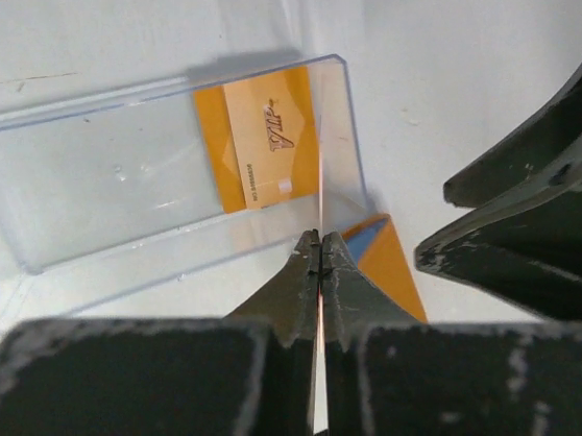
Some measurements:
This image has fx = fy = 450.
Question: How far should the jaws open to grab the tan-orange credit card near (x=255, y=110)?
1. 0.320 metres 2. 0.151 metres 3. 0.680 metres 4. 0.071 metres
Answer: 4. 0.071 metres

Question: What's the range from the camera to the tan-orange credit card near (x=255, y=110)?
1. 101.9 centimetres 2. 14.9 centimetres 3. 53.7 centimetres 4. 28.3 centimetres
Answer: 4. 28.3 centimetres

